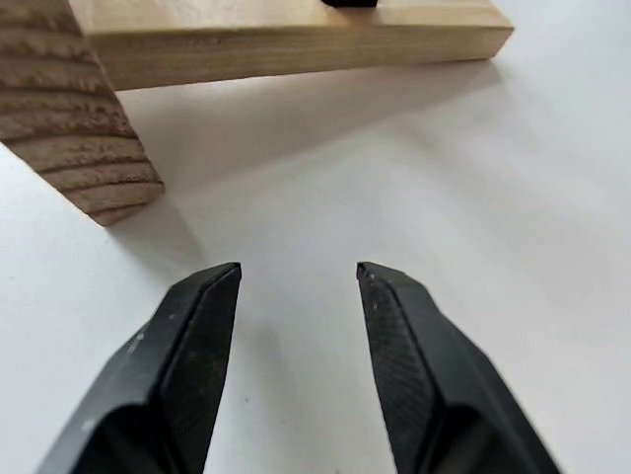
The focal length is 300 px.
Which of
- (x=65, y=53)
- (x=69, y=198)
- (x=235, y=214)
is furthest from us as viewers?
(x=235, y=214)

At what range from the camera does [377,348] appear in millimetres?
81

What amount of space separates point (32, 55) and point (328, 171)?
0.369 ft

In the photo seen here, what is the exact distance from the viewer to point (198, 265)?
0.118 meters

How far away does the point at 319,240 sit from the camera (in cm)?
13.4

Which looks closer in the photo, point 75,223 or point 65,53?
point 65,53

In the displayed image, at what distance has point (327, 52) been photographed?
0.454 feet

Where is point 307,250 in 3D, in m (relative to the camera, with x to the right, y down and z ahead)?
(-0.001, -0.002, 0.130)

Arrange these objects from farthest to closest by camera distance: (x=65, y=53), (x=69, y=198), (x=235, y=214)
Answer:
(x=235, y=214)
(x=69, y=198)
(x=65, y=53)

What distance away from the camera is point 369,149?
0.534 feet

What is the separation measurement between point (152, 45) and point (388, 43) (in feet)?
0.381

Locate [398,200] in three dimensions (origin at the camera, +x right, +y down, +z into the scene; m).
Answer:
(0.046, -0.027, 0.154)

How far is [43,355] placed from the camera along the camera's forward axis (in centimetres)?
9.7

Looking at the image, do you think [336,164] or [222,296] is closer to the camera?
[222,296]

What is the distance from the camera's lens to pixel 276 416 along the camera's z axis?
101 mm

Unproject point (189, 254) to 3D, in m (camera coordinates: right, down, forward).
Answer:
(-0.047, 0.000, 0.118)

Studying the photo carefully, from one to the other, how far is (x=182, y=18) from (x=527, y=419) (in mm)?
144

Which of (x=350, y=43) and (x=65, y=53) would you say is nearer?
(x=65, y=53)

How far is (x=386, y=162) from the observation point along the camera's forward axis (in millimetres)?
162

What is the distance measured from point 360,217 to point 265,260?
5.2 cm

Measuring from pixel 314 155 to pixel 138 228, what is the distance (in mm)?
87

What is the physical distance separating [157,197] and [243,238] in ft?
0.126

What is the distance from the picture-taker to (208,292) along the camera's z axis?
7.4 centimetres
